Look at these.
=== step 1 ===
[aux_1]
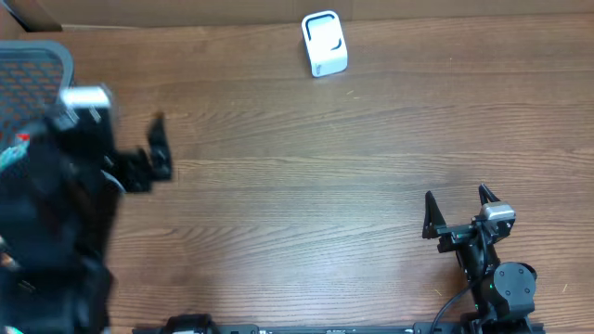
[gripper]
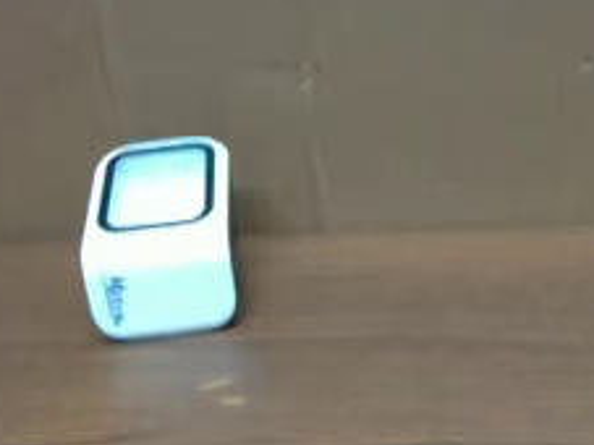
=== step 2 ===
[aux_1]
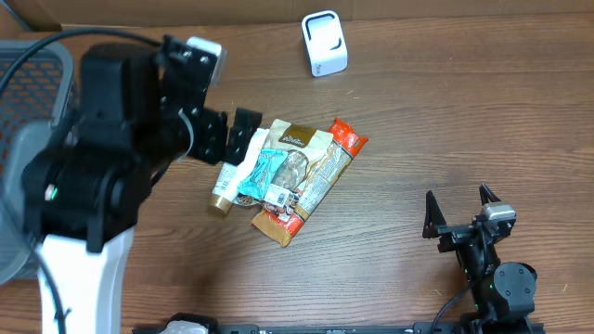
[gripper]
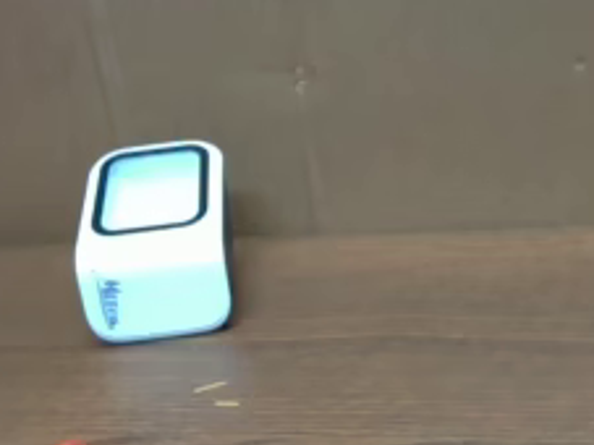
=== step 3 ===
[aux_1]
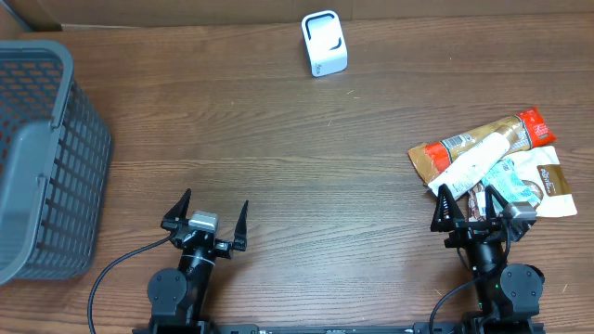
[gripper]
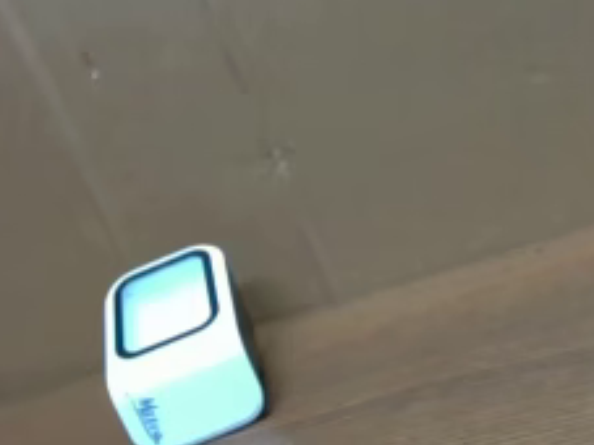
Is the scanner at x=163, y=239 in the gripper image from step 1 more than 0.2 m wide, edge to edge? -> nope
